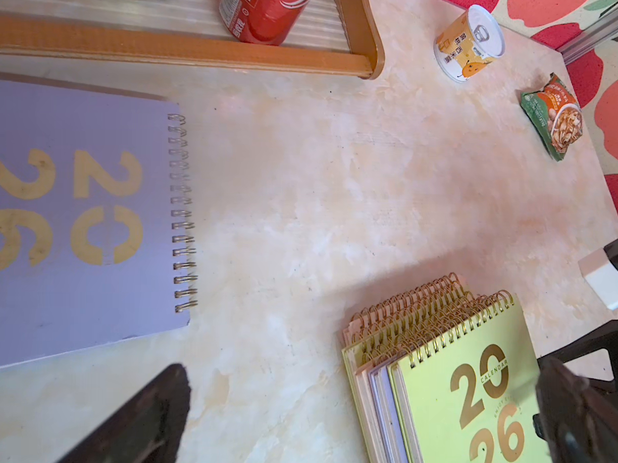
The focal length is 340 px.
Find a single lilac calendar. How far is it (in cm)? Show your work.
Pixel: (27, 212)
Endpoints: (35, 84), (35, 359)
Size in the image = 359 - 84 = 275 px
True size: about 14.8 cm
Depth = focal length * true size / size in the image = 340 * 14.8 / 275 = 18.3 cm
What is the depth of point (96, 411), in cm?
19.3
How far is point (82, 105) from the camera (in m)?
0.22
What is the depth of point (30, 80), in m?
0.22
